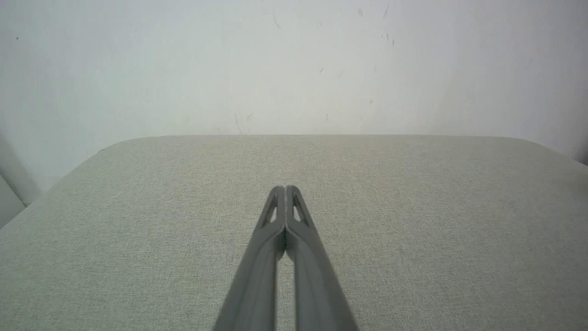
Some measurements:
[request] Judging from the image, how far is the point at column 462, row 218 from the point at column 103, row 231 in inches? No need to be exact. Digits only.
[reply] 17
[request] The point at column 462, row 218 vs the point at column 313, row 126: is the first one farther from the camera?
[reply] no
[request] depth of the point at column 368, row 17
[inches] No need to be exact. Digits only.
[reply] 22
